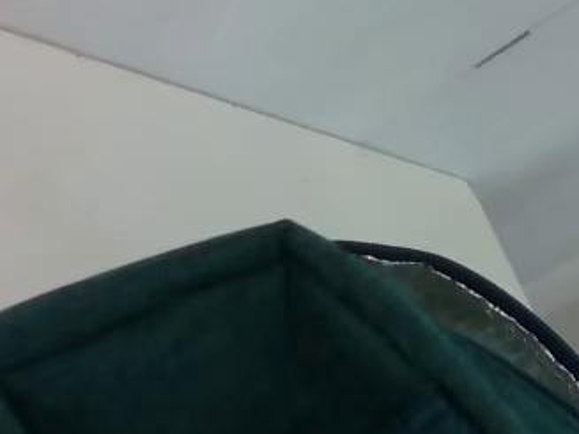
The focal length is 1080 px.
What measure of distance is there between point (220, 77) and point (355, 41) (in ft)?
0.27

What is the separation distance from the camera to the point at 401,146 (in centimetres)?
80.0

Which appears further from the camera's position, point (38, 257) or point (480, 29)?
point (480, 29)

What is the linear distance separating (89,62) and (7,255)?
14.6cm

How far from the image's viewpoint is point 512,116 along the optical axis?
0.83 m

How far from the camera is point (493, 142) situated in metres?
0.87

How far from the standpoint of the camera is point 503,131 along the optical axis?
2.798ft

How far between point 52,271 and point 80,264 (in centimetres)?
1.9

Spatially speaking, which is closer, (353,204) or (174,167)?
(174,167)

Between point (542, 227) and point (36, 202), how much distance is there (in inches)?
32.05

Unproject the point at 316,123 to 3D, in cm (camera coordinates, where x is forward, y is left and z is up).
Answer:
(70.4, -1.7, 6.1)

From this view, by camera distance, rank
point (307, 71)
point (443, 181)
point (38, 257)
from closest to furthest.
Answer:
point (38, 257), point (307, 71), point (443, 181)

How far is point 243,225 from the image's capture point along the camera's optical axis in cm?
58.0

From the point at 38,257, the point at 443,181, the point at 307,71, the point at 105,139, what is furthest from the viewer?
the point at 443,181

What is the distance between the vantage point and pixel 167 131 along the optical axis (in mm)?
563

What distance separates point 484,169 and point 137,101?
0.44m

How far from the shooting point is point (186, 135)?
1.896 feet

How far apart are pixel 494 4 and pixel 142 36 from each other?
0.734ft

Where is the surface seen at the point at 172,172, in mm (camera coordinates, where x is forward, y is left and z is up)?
(549, 59, 22)

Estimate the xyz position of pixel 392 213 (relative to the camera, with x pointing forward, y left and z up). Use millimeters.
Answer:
(757, -72, 3)

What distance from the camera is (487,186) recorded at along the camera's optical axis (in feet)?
3.18

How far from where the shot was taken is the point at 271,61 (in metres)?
0.61

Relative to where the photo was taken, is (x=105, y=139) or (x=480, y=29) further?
(x=480, y=29)
